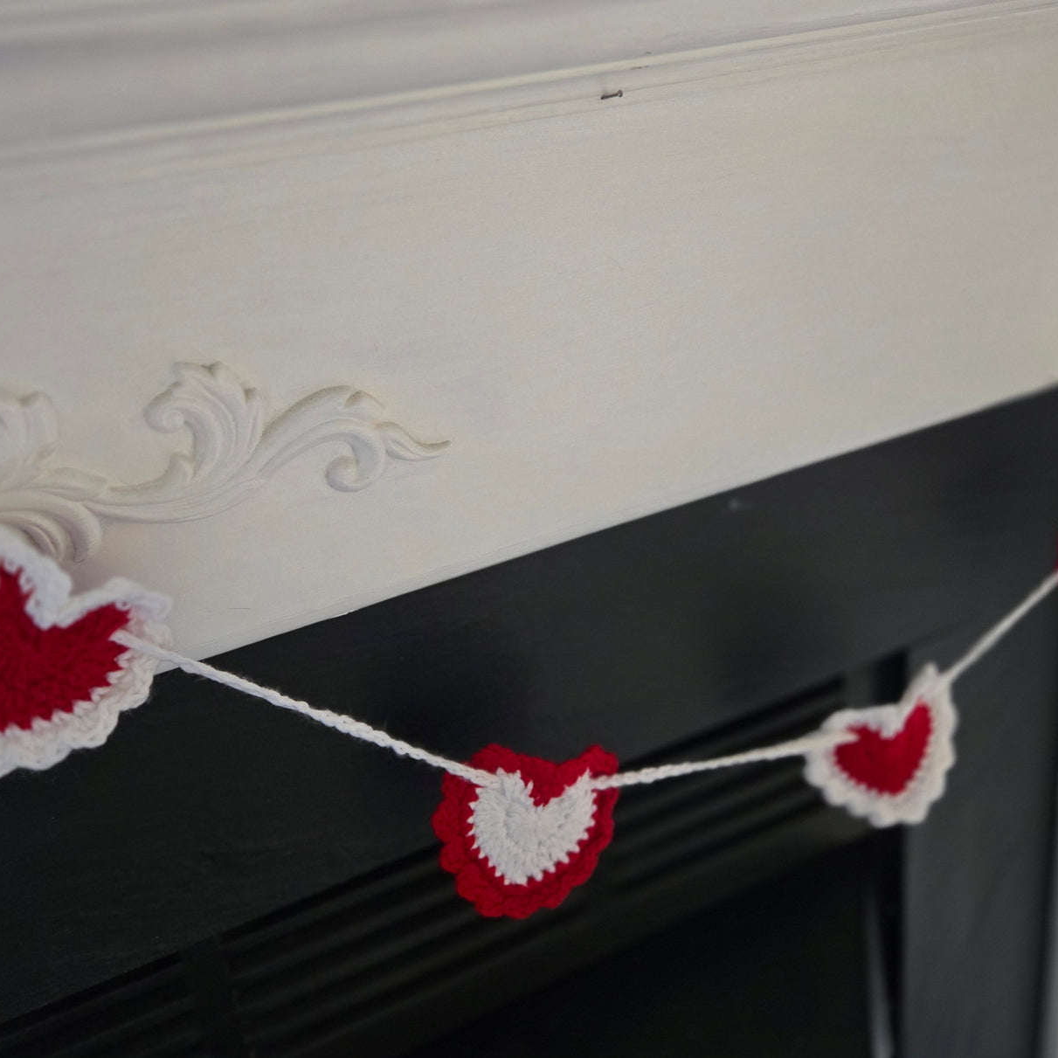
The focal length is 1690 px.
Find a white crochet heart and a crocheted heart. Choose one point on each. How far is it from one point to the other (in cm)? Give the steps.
White crochet heart: pixel (529, 826), depth ≈ 68.7 cm
Crocheted heart: pixel (525, 828), depth ≈ 68.7 cm
Difference across the image ≈ 0.2 cm
Depth difference = 68.7 − 68.7 = 0.0 cm
Total distance = √(difference across the image² + depth difference²) = √(0.2² + 0.0²) = 0.2 cm
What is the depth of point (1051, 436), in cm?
87.1
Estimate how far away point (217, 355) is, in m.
0.597
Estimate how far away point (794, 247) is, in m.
0.702
